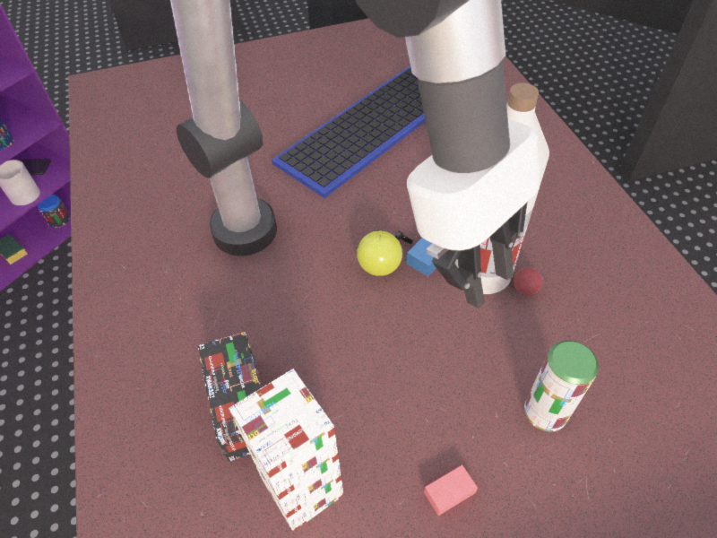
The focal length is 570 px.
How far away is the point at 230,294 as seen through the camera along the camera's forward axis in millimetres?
843

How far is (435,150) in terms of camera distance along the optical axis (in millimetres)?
393

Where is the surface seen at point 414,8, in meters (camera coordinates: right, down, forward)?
(0.030, -0.138, 0.304)

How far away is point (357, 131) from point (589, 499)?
27.45 inches

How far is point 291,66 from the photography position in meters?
1.205

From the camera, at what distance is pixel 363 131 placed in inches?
41.17

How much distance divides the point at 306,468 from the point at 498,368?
1.074 feet

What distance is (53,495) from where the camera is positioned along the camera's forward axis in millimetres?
1466

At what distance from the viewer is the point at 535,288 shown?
2.636 ft

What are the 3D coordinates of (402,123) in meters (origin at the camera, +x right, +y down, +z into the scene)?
(0.081, -0.267, 1.053)

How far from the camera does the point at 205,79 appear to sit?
0.645 metres

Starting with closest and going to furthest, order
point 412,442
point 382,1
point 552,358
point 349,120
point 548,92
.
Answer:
1. point 382,1
2. point 552,358
3. point 412,442
4. point 349,120
5. point 548,92

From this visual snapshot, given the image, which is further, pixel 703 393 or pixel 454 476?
pixel 703 393

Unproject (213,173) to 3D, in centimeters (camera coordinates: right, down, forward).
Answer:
(-18.8, -12.4, 74.8)

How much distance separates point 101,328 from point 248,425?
1.339 ft

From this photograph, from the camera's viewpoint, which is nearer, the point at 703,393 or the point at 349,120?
the point at 703,393

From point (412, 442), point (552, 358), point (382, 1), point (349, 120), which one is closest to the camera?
point (382, 1)

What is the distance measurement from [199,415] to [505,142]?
52.9 centimetres

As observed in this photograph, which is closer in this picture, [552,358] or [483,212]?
[483,212]

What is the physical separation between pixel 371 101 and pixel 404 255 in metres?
0.373

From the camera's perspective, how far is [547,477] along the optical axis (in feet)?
2.195

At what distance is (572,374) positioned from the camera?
0.602 meters

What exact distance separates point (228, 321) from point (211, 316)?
27 millimetres
